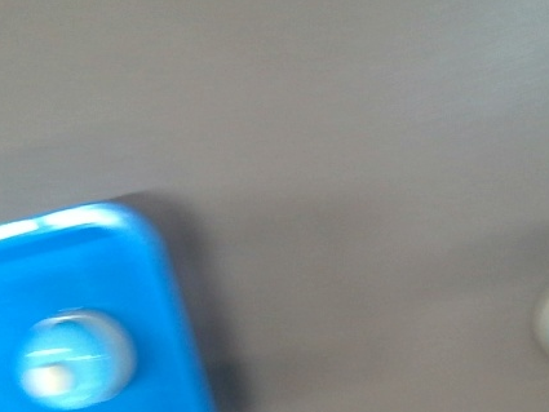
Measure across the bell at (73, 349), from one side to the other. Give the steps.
Real size ≈ 5.9 cm
Edges: (67, 313), (84, 406)
Size in the image = √((84 − 67)² + (406 − 313)²) = 95 px
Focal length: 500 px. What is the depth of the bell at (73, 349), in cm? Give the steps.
Depth = focal length × real size / size in the image = 500 × 5.9 / 95 = 31.1 cm
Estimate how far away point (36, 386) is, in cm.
29.9
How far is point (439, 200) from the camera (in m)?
0.291
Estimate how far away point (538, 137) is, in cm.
27.6
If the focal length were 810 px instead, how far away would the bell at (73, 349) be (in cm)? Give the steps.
Depth = focal length × real size / size in the image = 810 × 5.9 / 95 = 50.3 cm
